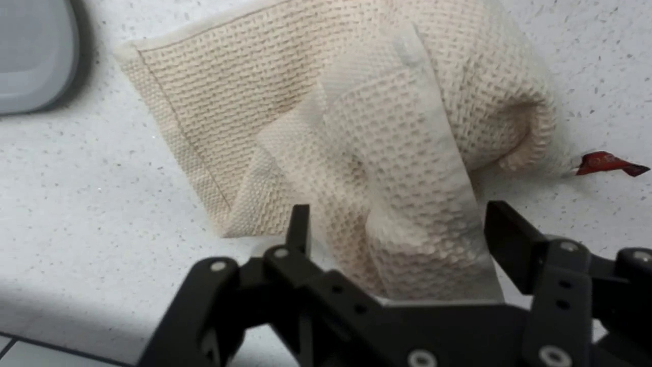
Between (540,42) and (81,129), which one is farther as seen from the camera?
(81,129)

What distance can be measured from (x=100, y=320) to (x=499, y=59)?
1.238 feet

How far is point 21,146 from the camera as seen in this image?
0.827ft

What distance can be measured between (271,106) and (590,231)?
0.238 m

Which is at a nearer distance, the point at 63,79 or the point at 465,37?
the point at 465,37

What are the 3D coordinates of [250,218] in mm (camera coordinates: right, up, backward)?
(-52, -26, -246)

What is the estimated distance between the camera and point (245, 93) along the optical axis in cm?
22.3

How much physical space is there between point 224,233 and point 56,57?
14.1 centimetres

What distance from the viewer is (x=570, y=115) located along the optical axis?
22.4 cm

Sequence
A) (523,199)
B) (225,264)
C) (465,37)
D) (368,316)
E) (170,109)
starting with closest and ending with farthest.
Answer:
(368,316) → (225,264) → (465,37) → (170,109) → (523,199)

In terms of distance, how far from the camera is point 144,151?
24.9 centimetres

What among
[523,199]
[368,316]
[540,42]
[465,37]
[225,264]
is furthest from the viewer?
[523,199]

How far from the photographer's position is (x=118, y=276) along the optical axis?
30.9 centimetres

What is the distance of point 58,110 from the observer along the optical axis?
0.237 m

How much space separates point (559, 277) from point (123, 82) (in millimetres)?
241

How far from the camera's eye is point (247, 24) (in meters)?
0.205

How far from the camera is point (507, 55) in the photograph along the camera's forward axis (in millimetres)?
152

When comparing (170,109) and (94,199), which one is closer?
(170,109)

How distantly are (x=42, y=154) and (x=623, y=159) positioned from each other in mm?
383

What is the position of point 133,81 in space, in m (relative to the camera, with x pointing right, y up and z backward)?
(-0.117, 0.059, -0.223)

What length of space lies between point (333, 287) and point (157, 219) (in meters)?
0.227

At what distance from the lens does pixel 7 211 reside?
28.0 cm

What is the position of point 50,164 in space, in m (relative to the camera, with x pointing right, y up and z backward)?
(-0.193, 0.010, -0.258)
